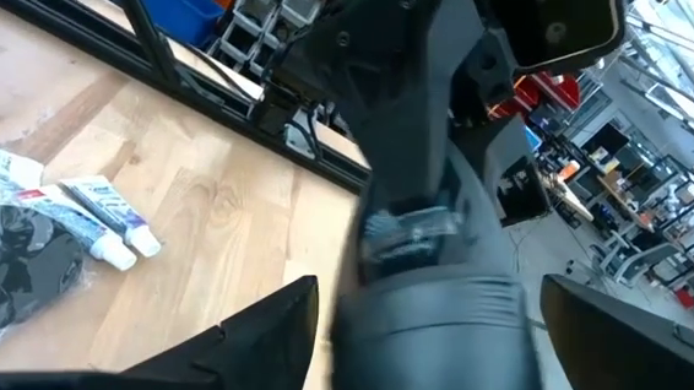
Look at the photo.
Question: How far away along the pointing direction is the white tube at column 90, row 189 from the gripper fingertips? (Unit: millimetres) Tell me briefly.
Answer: Estimated 238 millimeters.

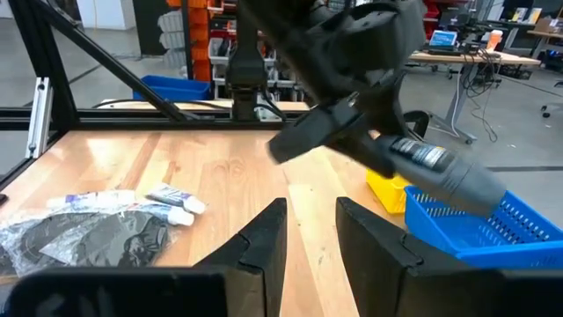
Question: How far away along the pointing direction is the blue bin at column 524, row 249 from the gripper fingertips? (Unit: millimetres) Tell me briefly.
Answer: Estimated 152 millimeters.

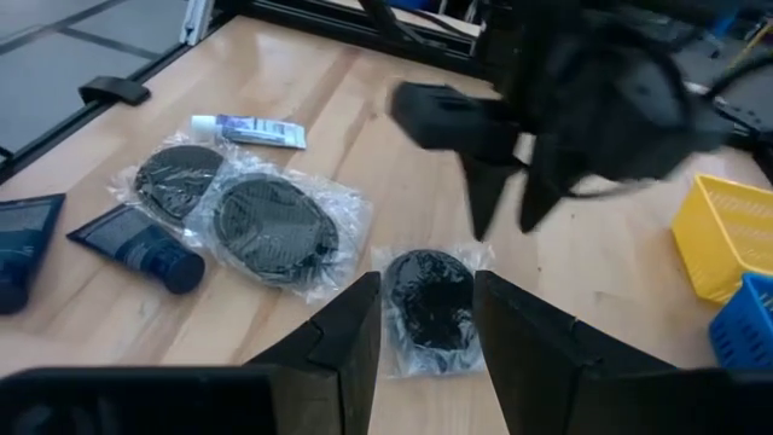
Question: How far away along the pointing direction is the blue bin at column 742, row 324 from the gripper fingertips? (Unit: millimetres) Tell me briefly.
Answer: Estimated 132 millimeters.

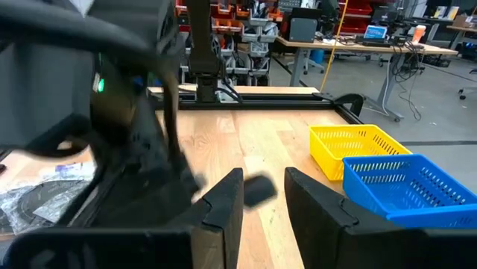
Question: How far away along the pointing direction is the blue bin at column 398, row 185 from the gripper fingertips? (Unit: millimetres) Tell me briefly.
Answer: Estimated 262 millimeters.

